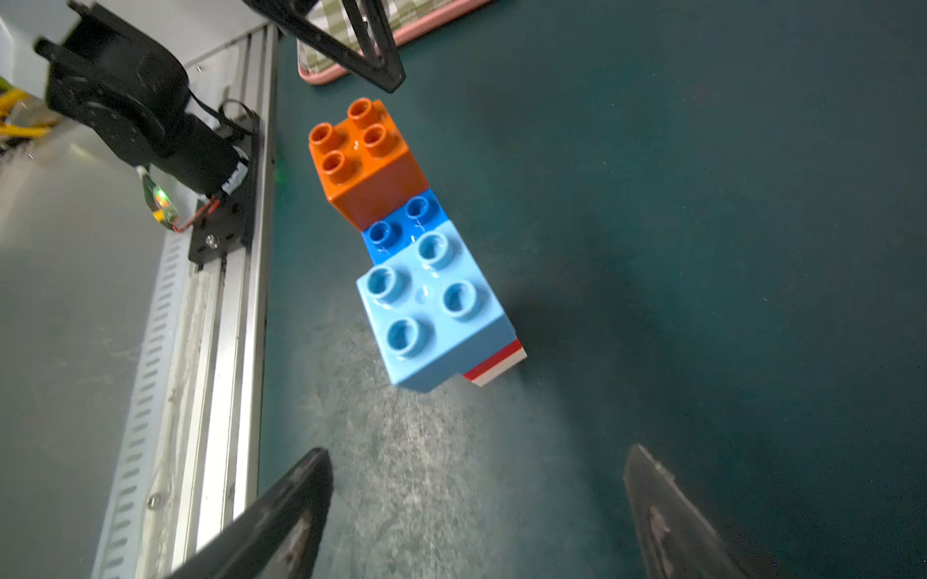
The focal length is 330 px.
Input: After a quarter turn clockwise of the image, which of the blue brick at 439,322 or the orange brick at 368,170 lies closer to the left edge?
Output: the blue brick
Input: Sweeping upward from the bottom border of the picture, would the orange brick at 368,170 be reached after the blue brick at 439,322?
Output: yes
